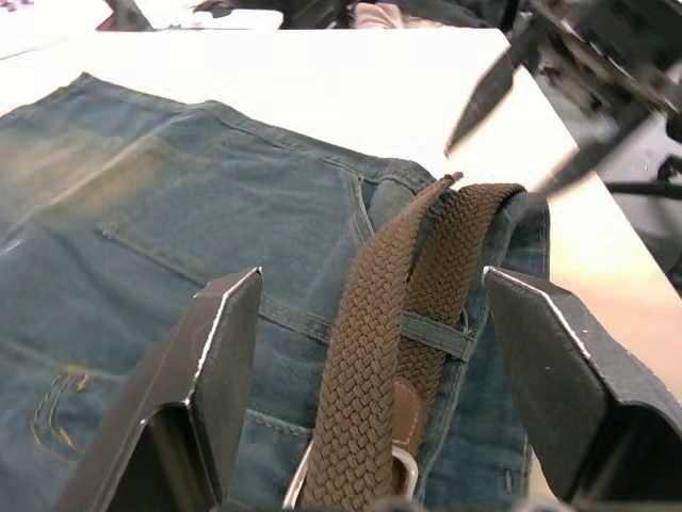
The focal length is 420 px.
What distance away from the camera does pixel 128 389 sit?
0.197ft

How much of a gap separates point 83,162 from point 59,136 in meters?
0.060

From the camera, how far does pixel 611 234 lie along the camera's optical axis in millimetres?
268

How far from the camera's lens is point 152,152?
340mm

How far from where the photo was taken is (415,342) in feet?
0.623

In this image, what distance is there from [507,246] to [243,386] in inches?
7.75

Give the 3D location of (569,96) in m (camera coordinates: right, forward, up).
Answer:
(0.114, 0.206, 0.078)

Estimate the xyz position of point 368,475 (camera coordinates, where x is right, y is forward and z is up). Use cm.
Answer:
(0.7, 10.6, -5.6)

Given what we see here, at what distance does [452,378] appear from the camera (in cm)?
18.9

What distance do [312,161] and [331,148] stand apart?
0.077 ft

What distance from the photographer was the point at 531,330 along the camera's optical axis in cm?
7.7

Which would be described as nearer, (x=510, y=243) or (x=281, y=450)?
(x=281, y=450)

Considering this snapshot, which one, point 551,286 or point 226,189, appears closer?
point 551,286

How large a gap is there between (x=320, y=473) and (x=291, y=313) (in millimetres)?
122

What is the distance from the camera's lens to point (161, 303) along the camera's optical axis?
0.775 ft

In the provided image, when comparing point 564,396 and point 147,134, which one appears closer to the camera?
point 564,396

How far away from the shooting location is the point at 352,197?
299 mm
